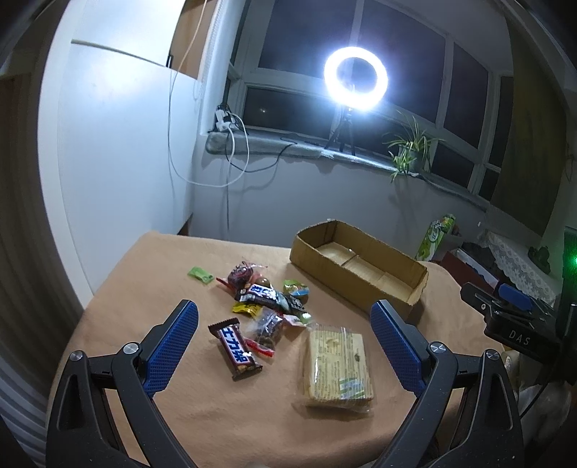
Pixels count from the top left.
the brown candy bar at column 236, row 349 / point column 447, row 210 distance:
1147 millimeters
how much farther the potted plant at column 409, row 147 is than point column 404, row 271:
303 millimeters
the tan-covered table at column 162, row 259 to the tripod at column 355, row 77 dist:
917 millimeters
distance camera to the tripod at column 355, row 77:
683 millimeters
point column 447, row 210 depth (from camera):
903 millimeters
